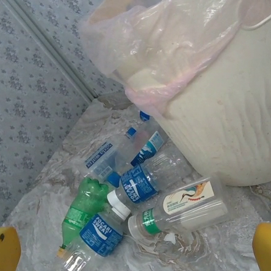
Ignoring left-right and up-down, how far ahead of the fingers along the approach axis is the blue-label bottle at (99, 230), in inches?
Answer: 9 inches
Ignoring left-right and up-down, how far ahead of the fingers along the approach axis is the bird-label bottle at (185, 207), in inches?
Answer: 8 inches
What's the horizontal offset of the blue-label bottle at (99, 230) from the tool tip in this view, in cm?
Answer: left by 6 centimeters
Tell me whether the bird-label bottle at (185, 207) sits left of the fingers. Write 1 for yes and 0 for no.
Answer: 0
